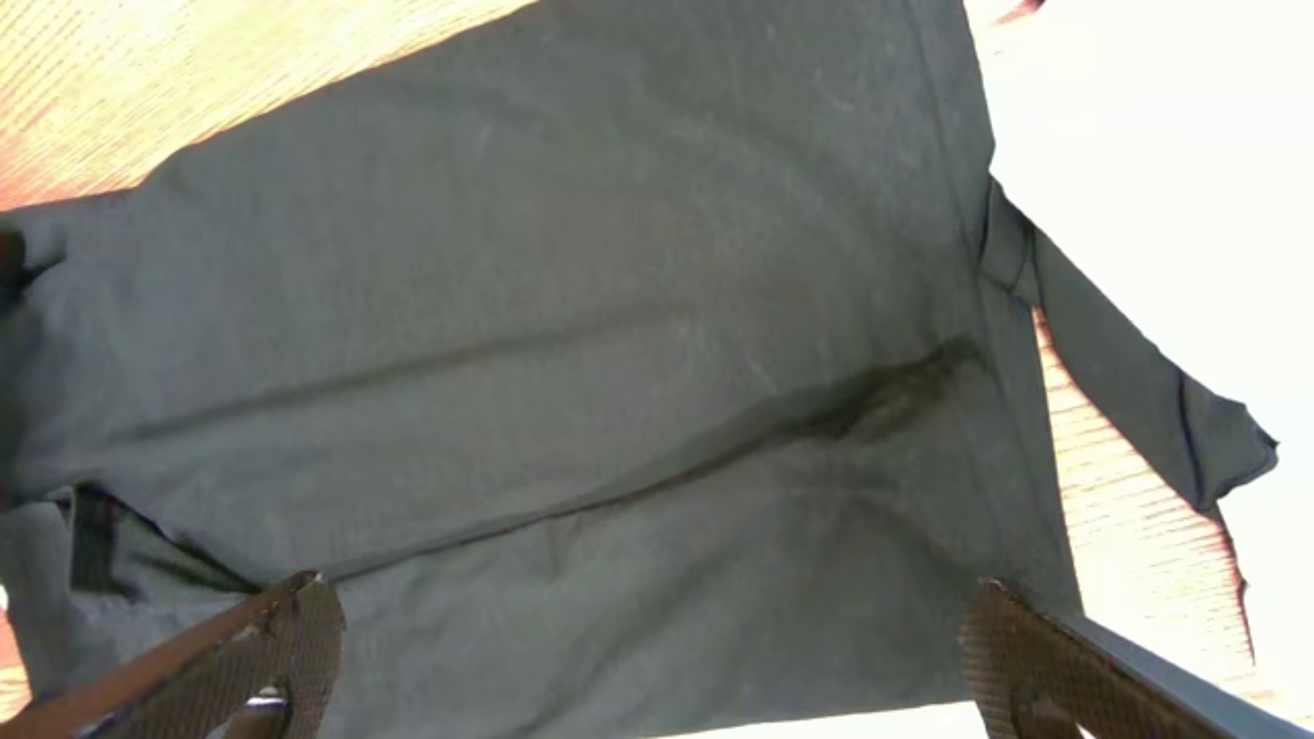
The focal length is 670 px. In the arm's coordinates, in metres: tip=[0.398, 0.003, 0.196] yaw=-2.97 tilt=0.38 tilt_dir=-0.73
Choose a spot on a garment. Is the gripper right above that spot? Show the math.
Garment: at (540, 341)
Spot straight below the gripper: (765, 384)
Gap right in the image ≈ -0.106 m
Gap up in the image ≈ 0.016 m
Image right, in the arm's axes = (cos(yaw), sin(yaw)) = (cos(-2.97), sin(-2.97)) = (-0.985, -0.171)
Image up, in the arm's axes = (-sin(yaw), cos(yaw)) = (0.171, -0.985)
Move = gap right · image right + gap up · image up = -0.106 · (-0.985, -0.171) + 0.016 · (0.171, -0.985) = (0.107, 0.002) m
New position = tip + move = (0.398, 0.003) + (0.107, 0.002) = (0.505, 0.005) m
Distance to move = √(0.107² + 0.002²) = 0.107 m
Lined up (within 0.02 m)? 0.107 ≥ 0.02, so no
